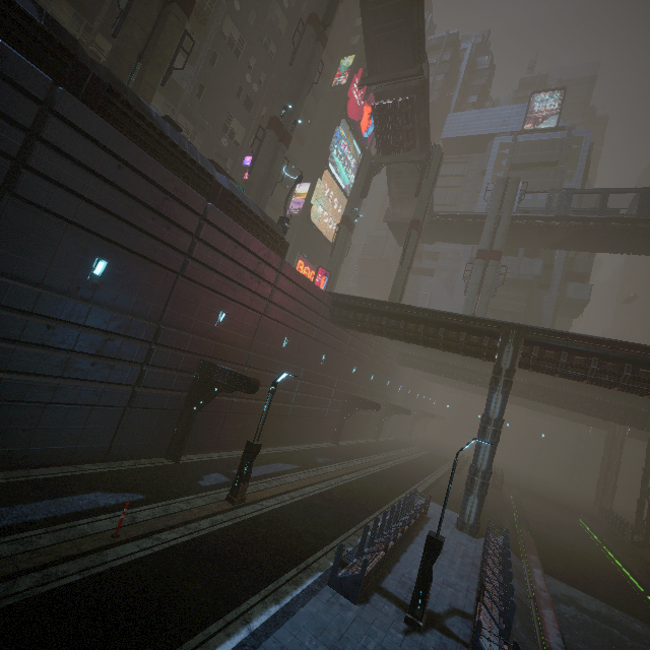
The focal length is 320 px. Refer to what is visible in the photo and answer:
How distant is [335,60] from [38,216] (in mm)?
45023

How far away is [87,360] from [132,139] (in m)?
8.37

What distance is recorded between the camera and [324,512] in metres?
15.1

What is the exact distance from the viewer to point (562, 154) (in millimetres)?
45000

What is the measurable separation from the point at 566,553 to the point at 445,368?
19664mm

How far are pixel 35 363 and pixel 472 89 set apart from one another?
297 ft

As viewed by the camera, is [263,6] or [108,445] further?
[263,6]

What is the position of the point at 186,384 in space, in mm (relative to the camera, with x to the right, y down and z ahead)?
(-6705, 2874, 15719)

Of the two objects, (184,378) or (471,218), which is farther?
(471,218)

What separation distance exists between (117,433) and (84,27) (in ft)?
77.6

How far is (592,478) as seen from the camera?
5947 centimetres

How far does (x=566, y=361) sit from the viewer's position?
17.7 metres

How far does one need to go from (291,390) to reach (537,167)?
48.0 m

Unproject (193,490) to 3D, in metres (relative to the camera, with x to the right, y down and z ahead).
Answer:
(-5.37, 6.74, 13.28)

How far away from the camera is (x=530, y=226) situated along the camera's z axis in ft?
108

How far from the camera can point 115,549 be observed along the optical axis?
28.5 feet

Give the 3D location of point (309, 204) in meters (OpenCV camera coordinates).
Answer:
(-1.82, -13.93, 37.62)

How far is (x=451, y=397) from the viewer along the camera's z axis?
2911 inches

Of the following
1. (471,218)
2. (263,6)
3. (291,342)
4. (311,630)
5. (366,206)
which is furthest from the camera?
(366,206)

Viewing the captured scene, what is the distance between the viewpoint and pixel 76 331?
11.4 metres

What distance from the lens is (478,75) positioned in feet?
235

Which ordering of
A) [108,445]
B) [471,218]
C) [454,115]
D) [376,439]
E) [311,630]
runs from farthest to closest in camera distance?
[454,115] > [376,439] > [471,218] > [108,445] > [311,630]

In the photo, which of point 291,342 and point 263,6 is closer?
point 291,342
